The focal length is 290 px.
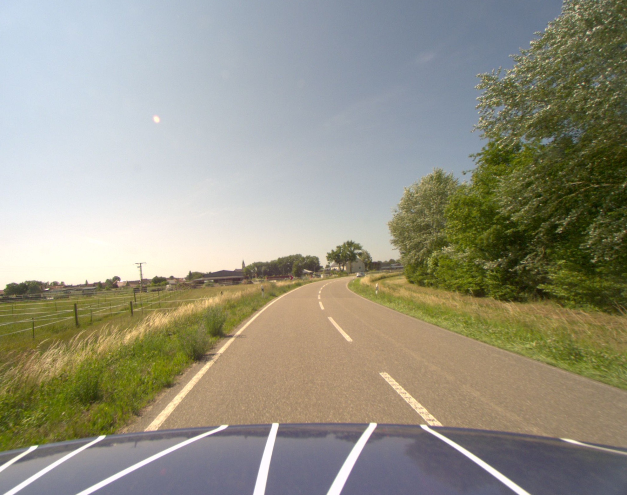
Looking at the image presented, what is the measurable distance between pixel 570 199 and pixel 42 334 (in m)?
29.5

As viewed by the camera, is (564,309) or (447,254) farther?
(447,254)

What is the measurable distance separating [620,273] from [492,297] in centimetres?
817

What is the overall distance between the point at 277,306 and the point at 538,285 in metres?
15.7

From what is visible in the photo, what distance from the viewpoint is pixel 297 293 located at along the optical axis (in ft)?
82.8

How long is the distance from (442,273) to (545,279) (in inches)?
422

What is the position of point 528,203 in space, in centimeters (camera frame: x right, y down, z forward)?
(1099, -211, 1709)

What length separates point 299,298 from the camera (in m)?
20.1

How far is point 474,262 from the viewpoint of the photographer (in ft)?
73.4

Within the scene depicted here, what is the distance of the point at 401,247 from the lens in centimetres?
3975

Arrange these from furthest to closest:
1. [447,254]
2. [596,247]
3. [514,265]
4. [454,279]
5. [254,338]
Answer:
[447,254]
[454,279]
[514,265]
[596,247]
[254,338]

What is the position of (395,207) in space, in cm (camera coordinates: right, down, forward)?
(1013, -484, 3955)

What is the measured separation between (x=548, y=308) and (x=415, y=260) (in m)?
19.9

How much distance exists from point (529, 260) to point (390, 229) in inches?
805

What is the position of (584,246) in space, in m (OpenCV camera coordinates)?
(10.72, 0.10, 13.28)

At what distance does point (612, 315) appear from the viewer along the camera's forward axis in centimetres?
1360

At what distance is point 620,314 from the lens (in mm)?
13522

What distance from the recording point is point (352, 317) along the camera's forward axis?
11215mm

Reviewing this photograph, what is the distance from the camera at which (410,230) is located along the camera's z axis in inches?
1487

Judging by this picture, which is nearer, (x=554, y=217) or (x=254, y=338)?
(x=254, y=338)

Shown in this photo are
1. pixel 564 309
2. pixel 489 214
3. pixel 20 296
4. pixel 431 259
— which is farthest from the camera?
pixel 20 296

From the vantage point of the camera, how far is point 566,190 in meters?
14.0

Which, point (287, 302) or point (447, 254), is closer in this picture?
point (287, 302)
